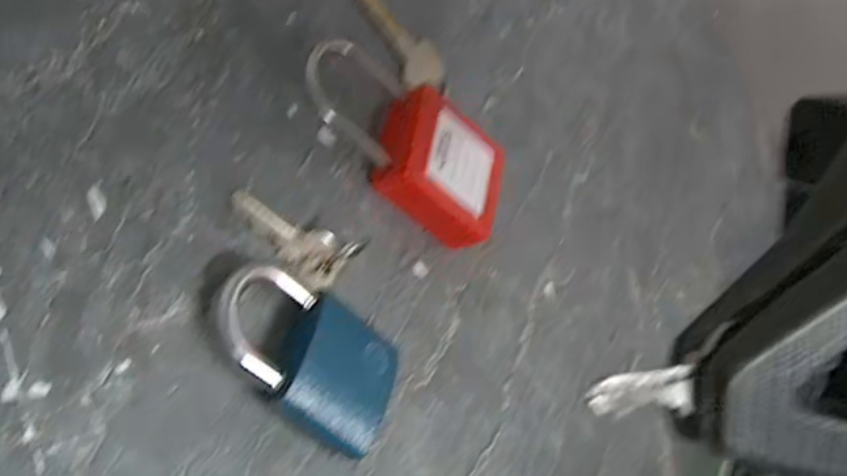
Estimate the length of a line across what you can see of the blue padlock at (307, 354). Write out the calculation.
Physical size ≈ 3.3 cm
Edges: (273, 395), (347, 307)
Size in the image = √((347 - 273)² + (395 - 307)²) = 115 px
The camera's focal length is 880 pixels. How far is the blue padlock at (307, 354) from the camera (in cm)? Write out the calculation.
Depth = focal length · physical size / size in the image = 880 · 3.3 / 115 = 25.3 cm
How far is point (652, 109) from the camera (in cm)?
49.8
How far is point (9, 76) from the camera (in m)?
0.219
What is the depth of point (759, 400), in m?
0.135
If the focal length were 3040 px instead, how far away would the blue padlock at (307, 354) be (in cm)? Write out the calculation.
Depth = focal length · physical size / size in the image = 3040 · 3.3 / 115 = 87.2 cm
